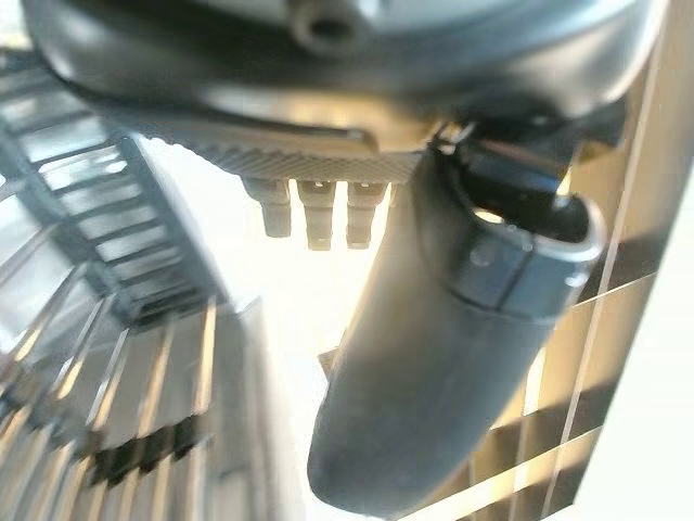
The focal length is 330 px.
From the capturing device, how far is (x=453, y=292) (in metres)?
0.058

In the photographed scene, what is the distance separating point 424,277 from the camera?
60mm

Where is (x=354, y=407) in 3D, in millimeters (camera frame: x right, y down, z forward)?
(-2, 31, 77)

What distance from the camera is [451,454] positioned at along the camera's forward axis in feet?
0.252

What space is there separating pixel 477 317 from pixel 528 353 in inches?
0.63

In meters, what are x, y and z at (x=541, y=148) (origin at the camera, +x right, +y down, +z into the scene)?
(0.029, -0.020, 0.054)

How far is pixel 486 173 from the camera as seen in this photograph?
55 mm

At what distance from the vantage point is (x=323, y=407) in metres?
0.088

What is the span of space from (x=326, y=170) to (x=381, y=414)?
0.180ft

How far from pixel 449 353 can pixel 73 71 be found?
7.4 centimetres

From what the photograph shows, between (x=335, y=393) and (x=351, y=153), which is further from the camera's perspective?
(x=335, y=393)

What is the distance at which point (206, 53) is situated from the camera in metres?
0.043

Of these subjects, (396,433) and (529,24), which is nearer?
(529,24)

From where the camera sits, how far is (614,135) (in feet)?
0.177

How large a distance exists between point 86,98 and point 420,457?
0.304 ft

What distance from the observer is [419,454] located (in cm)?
7.6

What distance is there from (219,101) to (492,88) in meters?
0.039

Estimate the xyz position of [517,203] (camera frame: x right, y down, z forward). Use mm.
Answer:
(27, -12, 57)

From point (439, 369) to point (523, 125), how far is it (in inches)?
1.79

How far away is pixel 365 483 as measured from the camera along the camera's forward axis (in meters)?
0.084
